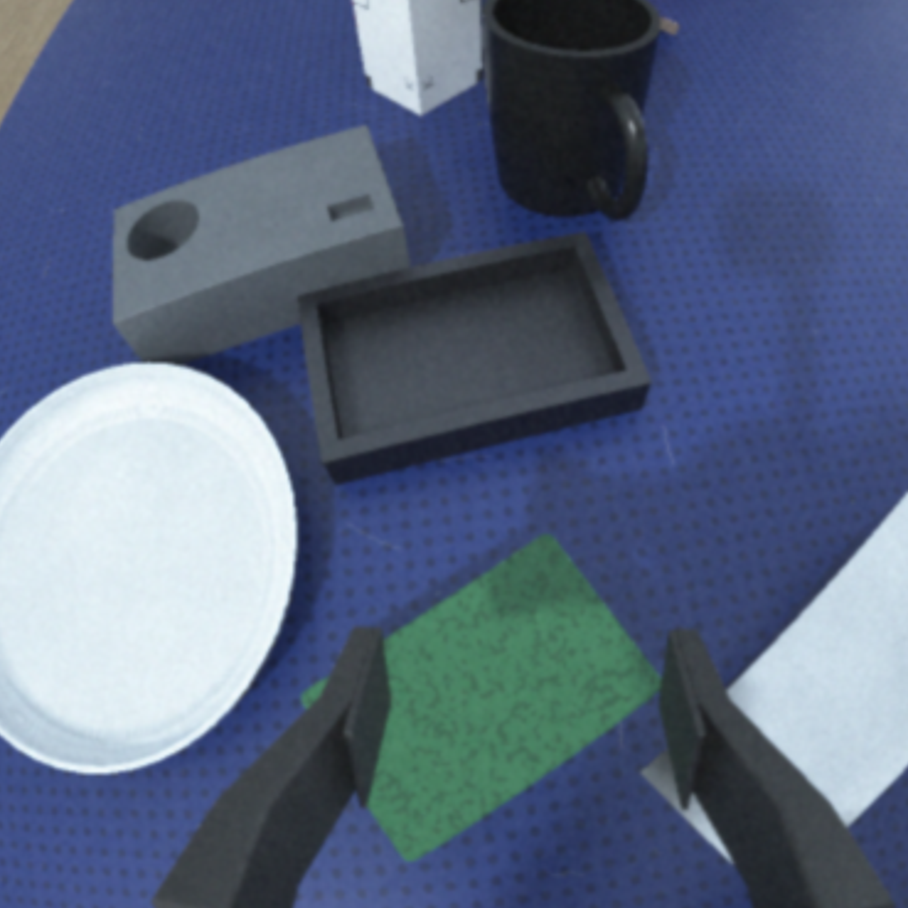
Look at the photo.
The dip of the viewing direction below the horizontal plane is 64 degrees.
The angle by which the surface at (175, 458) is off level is 0 degrees.
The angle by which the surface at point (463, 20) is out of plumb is 0 degrees.
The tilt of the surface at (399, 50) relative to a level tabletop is 90 degrees.
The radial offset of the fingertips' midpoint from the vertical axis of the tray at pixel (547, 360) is 152 millimetres.
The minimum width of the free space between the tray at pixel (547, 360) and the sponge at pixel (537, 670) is 55 millimetres.
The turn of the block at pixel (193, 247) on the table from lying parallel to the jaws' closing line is 20 degrees.
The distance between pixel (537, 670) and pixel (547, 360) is 141 millimetres.
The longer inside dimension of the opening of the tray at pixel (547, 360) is 121 millimetres.
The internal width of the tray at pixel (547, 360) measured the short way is 71 millimetres.
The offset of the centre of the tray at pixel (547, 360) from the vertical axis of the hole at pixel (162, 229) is 157 millimetres.
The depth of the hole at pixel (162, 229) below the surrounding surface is 28 millimetres.
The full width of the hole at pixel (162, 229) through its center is 39 millimetres.
